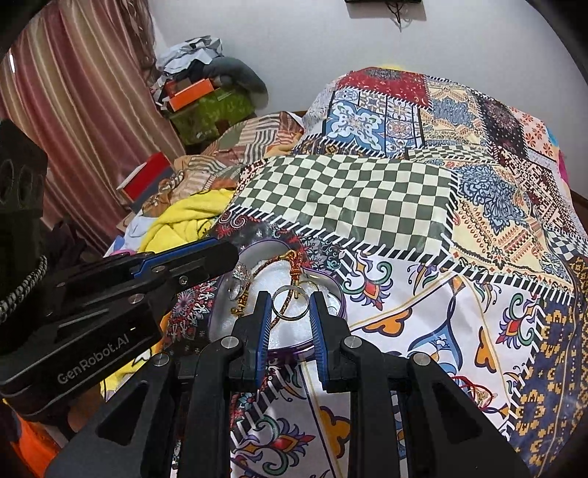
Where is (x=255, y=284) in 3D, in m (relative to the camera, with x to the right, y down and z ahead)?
(-0.025, 0.033, 0.177)

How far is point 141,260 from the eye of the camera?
0.116m

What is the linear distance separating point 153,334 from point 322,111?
522 millimetres

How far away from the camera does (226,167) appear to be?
750mm

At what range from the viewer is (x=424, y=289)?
0.148 m

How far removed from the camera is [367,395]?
0.051 meters

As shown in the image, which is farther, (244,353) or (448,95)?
(448,95)

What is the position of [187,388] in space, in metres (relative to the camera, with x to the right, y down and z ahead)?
(-0.035, 0.051, 0.062)

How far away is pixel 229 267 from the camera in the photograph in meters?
0.124

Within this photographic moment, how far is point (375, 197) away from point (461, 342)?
14.9 cm

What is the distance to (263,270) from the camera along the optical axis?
18.1 cm

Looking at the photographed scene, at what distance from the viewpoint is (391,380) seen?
0.201 ft

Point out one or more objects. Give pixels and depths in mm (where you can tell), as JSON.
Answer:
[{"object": "purple-rimmed dish", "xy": [294, 348], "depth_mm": 143}, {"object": "gold ring", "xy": [291, 319]}, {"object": "quilt", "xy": [404, 294], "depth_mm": 160}]

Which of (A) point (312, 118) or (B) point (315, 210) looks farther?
(A) point (312, 118)

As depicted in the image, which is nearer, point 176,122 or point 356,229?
point 356,229

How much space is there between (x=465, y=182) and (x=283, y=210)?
19.2cm

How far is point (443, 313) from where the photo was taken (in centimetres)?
13.3

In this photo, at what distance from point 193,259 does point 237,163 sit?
2.488ft
